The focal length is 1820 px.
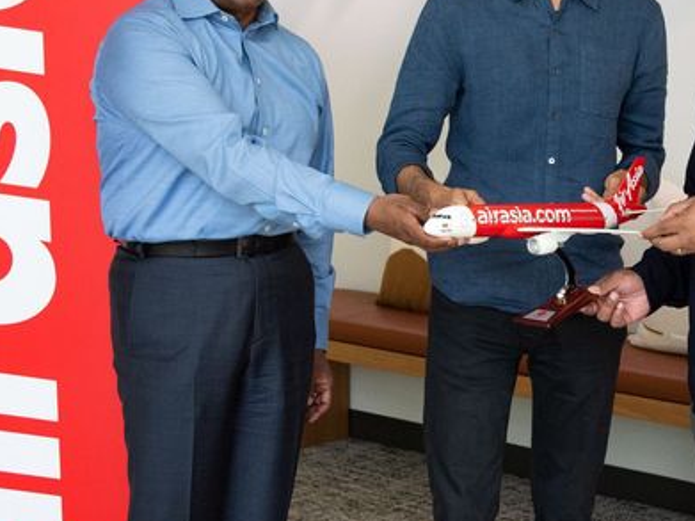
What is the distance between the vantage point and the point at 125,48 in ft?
10.6

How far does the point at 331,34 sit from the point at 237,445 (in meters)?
3.77

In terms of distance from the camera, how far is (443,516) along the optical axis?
3537mm

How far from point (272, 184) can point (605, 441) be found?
35.2 inches

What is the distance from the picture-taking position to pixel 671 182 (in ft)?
19.2

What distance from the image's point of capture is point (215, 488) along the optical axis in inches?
132

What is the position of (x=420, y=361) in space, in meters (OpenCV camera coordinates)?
(0.24, 0.34, 6.09)

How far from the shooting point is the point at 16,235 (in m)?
3.61

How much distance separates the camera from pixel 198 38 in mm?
3284

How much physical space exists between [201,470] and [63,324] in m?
0.50

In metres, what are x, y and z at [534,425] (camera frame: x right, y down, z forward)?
(0.36, 0.32, 3.53)

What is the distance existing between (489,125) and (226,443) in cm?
78

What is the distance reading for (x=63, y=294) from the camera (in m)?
3.63

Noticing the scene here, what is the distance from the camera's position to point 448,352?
350 cm

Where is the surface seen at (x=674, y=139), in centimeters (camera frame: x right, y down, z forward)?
(107, -40, 592)

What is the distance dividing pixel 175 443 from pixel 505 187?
2.60 ft

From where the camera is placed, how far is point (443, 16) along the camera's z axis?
348 centimetres

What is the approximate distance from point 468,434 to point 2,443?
3.02 feet
